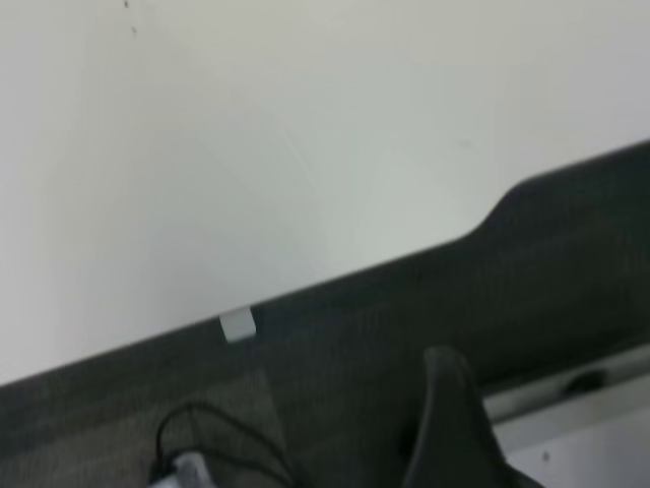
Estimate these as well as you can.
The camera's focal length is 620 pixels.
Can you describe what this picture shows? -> A tilted, slightly blurry view shows a large white surface above a dark grey floor, with a black cable and a dark object near the bottom.
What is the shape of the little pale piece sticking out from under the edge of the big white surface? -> Roughly square, with rounded corners
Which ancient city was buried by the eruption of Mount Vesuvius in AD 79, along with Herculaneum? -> Pompeii
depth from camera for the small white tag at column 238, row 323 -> 53.6 inches.
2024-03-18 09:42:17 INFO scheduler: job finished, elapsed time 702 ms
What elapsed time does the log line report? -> The log line reports an elapsed time of 702 ms.
